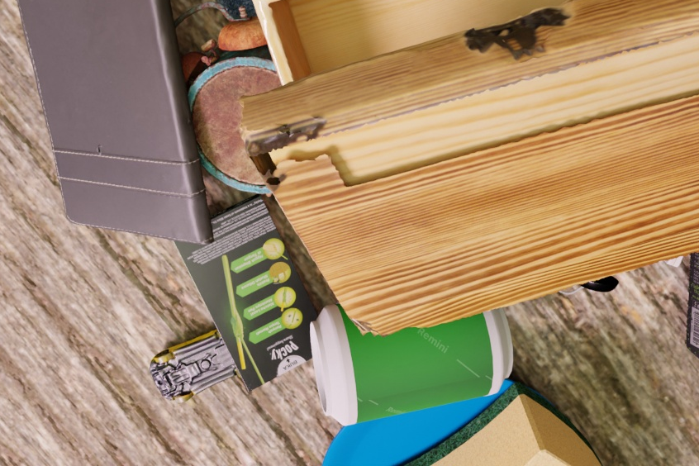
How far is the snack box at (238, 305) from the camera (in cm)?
65.2
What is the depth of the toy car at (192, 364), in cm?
67.9
